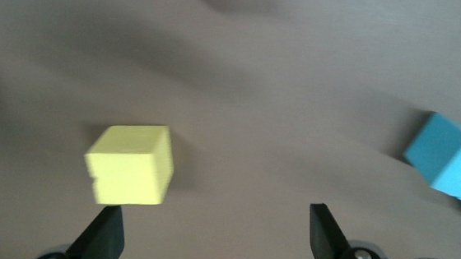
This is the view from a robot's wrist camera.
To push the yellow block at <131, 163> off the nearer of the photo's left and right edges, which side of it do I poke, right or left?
Right

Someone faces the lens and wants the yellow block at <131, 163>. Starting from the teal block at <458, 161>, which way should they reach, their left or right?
Right

